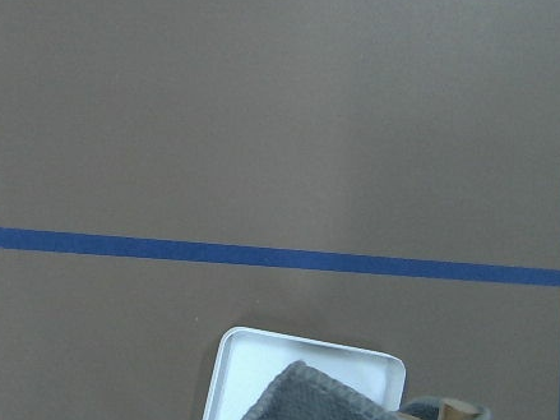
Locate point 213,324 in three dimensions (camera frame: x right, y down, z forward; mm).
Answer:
(-35, 60, 313)

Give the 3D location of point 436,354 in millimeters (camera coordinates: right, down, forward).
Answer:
(90, 83, 351)

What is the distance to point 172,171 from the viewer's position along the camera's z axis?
0.31 meters

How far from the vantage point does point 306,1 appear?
0.33 metres

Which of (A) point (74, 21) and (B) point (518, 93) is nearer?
(A) point (74, 21)

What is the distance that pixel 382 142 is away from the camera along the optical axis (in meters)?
0.34

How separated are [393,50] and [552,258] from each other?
6.34 inches

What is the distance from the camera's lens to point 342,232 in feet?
1.09

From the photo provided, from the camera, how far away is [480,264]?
0.36 meters

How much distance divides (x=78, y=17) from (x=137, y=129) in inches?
2.48

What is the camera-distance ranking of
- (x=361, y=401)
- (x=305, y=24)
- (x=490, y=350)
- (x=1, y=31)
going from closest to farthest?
(x=361, y=401), (x=1, y=31), (x=305, y=24), (x=490, y=350)

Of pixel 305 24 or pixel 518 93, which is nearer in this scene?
pixel 305 24

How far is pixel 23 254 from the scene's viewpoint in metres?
0.29

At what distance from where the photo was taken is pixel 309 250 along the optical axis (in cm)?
32.8

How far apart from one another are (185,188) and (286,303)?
0.272 feet

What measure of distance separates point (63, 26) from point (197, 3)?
70 millimetres

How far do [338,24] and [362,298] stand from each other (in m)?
0.15

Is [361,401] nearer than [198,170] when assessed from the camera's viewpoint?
Yes

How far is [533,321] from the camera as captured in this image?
369mm

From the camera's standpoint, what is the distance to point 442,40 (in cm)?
34.9

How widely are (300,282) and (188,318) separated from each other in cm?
6.4

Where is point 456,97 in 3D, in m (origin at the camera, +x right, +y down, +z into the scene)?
(0.103, -0.066, 0.352)

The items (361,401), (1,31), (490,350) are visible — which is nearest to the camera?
(361,401)
